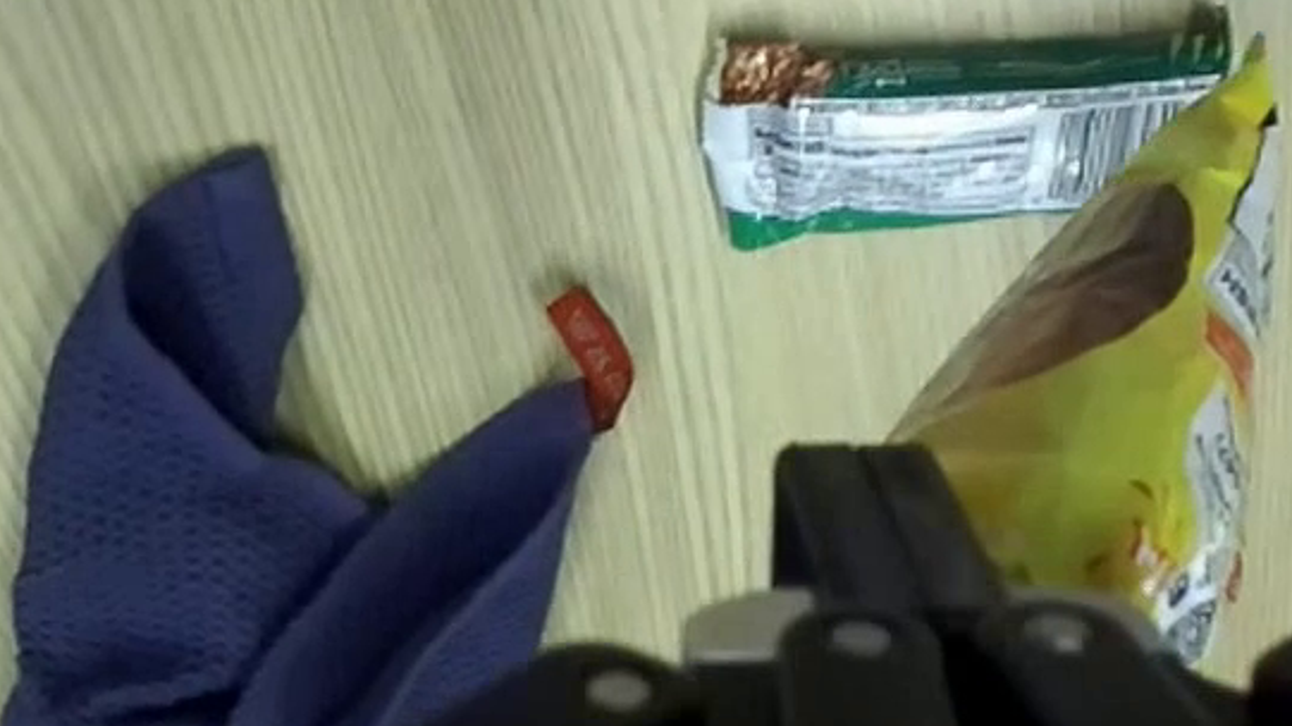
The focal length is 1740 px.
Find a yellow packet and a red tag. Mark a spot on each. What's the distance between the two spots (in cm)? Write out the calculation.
Yellow packet: pixel (1073, 421), depth ≈ 17.8 cm
Red tag: pixel (576, 314), depth ≈ 44.2 cm
Gap in the image plane ≈ 5.0 cm
Depth gap = 44.2 − 17.8 = 26.4 cm
Total distance = √(gap in the image plane² + depth gap²) = √(5.0² + 26.4²) = 26.9 cm
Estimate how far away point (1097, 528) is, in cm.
16.9
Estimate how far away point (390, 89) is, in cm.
41.8
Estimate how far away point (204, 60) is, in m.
0.407
